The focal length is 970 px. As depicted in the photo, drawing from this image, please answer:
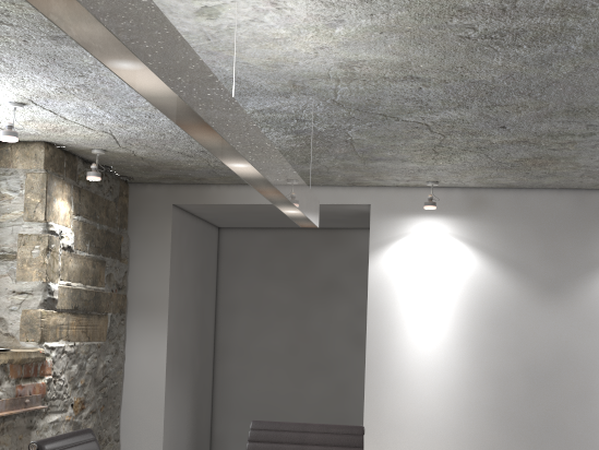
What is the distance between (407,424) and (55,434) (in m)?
2.17

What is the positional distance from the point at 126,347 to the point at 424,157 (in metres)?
2.41

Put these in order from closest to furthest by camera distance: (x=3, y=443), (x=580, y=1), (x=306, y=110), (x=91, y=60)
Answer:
(x=580, y=1) < (x=91, y=60) < (x=306, y=110) < (x=3, y=443)

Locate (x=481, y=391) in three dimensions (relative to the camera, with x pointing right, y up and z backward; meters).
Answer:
(1.13, -1.03, -5.93)

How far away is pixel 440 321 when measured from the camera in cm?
602

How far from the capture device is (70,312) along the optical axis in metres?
5.34

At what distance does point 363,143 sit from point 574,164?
1.20 metres

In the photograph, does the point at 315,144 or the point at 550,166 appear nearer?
the point at 315,144

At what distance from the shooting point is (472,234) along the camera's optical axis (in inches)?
238

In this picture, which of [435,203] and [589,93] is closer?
[589,93]

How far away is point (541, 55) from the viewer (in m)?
3.25

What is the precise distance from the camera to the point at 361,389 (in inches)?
291

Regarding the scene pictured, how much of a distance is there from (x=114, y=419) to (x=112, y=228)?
122 centimetres

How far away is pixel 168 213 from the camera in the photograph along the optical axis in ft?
20.8

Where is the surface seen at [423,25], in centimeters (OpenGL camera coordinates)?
(38, 60, -299)

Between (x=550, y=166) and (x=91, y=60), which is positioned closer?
(x=91, y=60)

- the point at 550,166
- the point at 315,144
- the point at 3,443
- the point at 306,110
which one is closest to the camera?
the point at 306,110

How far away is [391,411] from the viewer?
5994mm

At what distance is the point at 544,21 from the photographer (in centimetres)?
291

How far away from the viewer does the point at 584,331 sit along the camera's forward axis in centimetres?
589

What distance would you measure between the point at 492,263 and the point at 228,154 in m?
3.93

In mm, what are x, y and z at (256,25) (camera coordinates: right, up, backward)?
(-132, 614, -3051)

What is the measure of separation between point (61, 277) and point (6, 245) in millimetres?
350
